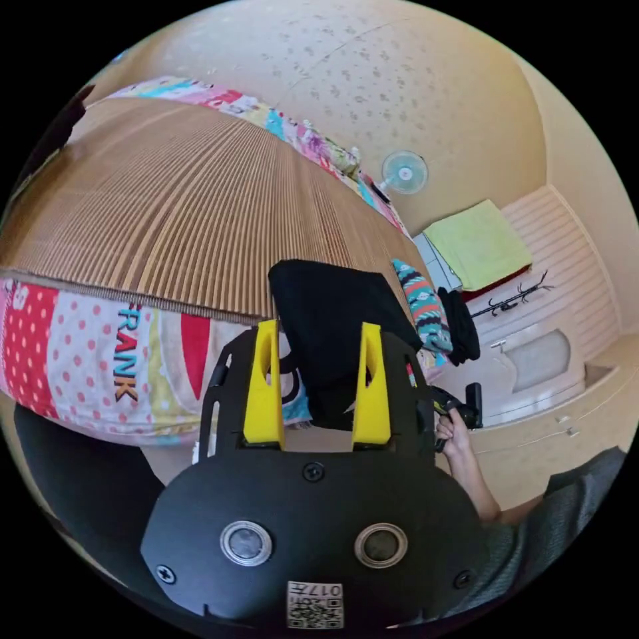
- Given the point at (383, 170) and the point at (456, 223), return the one closer to the camera.
(A) the point at (383, 170)
(B) the point at (456, 223)
- A
- Given the point at (367, 200) and the point at (405, 176), return the one closer to the camera.
(A) the point at (405, 176)
(B) the point at (367, 200)
- B
- Given the point at (441, 221) and the point at (425, 359), return the one closer to the camera.
(A) the point at (441, 221)
(B) the point at (425, 359)
- B
- How far back from the lens is the point at (440, 366)?
(A) 27.9 cm
(B) 43.8 cm
(C) 108.0 cm
(D) 68.8 cm
- D
- how far between the point at (441, 221) and the point at (425, 359)
(A) 400.4 cm
(B) 224.8 cm
- B
